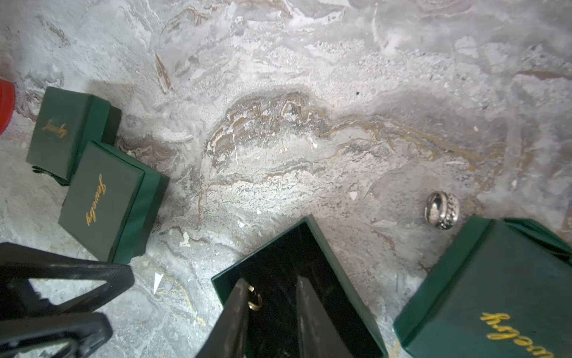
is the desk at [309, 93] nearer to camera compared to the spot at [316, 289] No
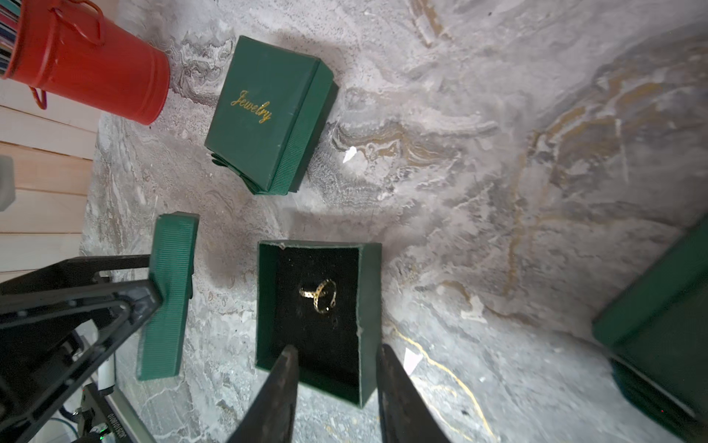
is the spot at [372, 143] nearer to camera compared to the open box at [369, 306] No
